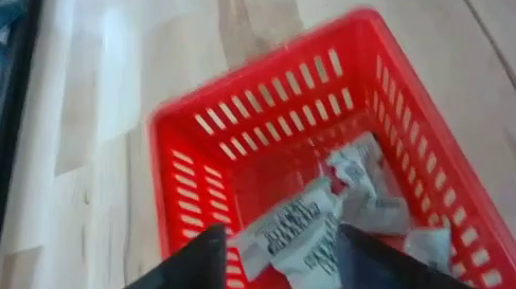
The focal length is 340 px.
The side-to-side move that centers the gripper on the red basket at (334, 197) is 2.9cm right.
Relative to the camera, the red basket at (334, 197) sits at a depth of 16.1cm.
